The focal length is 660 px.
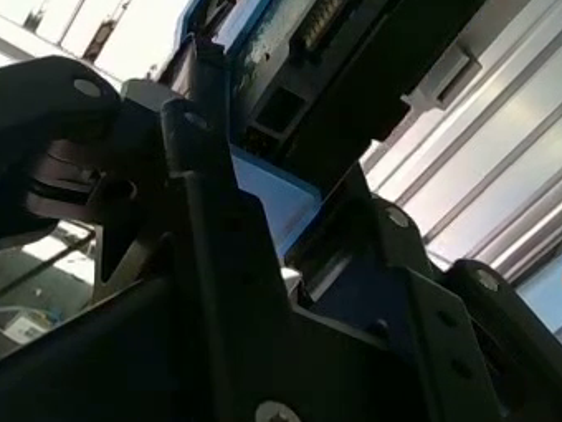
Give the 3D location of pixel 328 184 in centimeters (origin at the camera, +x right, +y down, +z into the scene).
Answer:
(0.9, -0.6, 13.6)

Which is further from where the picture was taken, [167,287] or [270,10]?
[270,10]

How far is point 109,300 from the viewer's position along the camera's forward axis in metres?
0.08

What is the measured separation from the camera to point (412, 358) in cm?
9.2

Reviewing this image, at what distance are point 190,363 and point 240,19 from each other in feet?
0.35

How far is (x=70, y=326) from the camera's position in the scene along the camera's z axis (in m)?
0.07

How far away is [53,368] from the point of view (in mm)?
67

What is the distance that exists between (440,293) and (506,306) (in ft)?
0.07

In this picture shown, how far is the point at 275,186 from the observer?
0.13 metres

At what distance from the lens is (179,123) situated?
111mm

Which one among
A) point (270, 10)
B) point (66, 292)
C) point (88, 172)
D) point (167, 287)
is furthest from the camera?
point (66, 292)

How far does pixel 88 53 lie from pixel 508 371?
0.35 meters

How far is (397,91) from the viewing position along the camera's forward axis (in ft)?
0.41

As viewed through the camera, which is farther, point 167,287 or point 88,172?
point 88,172

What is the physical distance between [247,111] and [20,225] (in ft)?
0.17

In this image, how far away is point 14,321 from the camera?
1.65 meters

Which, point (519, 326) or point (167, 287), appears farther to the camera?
point (519, 326)

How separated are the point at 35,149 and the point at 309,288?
62 millimetres

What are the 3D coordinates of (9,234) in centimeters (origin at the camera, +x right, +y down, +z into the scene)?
(-4.1, 0.4, 9.7)

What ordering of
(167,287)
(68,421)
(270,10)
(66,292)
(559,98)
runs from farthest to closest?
(66,292)
(559,98)
(270,10)
(167,287)
(68,421)

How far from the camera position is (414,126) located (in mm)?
447

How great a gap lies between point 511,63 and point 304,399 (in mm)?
395

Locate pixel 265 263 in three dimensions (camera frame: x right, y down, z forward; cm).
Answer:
(-0.2, 0.7, 8.9)
